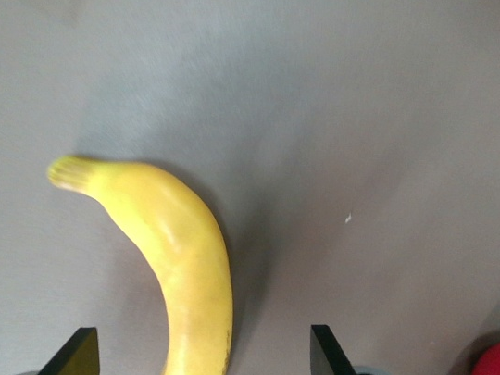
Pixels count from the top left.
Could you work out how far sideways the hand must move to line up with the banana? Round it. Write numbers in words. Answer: left by two centimetres
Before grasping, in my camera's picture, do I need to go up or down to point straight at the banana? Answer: up
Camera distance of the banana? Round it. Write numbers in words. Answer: seventeen centimetres
